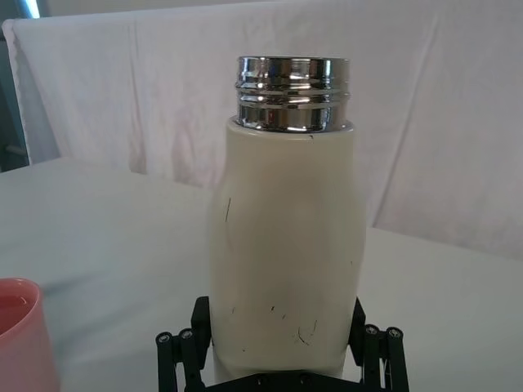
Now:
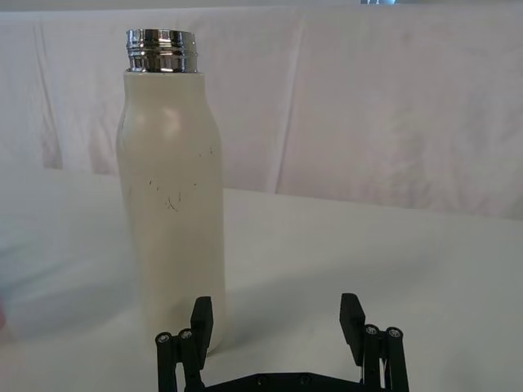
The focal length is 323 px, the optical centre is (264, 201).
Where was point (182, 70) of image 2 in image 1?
[323, 128]
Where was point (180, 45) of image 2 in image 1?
[324, 84]
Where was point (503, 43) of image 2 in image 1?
out of view
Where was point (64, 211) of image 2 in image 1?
[141, 229]
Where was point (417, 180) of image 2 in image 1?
out of view
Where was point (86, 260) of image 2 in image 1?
[154, 306]
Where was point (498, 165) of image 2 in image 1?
out of view
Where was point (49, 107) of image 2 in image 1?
[138, 109]
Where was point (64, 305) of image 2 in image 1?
[123, 377]
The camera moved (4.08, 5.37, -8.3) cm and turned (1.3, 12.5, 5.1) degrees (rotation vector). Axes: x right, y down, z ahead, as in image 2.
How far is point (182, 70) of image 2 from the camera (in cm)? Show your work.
Match in image 1: (323, 128)
Lens distortion: small
Corrected for the turn = (323, 128) rotated by (-1.3, -12.5, -5.1) degrees = (246, 135)
Shift in y = 135 − 70 = 65 px
Pixels from centre = 135 − 201 = -66 px
Depth = (focal length × move down − pixels from centre × move ahead) ÷ shift = (323 × 5.37 − (-66) × (-8.3)) ÷ 65 = (1734.51 − 547.8) ÷ 65 = 1186.71 ÷ 65 = 18.3 cm
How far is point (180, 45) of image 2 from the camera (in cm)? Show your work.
Match in image 1: (324, 84)
Lens distortion: small
Corrected for the turn = (324, 84) rotated by (-1.3, -12.5, -5.1) degrees = (243, 92)
Shift in x = 243 − 180 = 63 px
Pixels from centre = 243 − 264 = -21 px
Depth = (focal length × move right − pixels from centre × move ahead) ÷ shift = (323 × 4.08 − (-21) × (-8.3)) ÷ 63 = (1317.84 − 174.3) ÷ 63 = 1143.54 ÷ 63 = 18.2 cm
